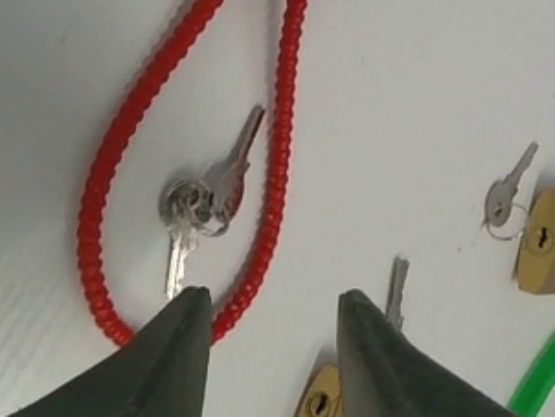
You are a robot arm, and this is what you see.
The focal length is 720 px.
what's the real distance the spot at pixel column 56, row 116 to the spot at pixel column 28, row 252 3.0 centimeters.
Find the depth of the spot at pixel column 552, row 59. 30.1 centimeters.
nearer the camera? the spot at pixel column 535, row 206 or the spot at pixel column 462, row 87 The spot at pixel column 462, row 87.
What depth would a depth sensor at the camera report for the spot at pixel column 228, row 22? 17.9 centimeters.
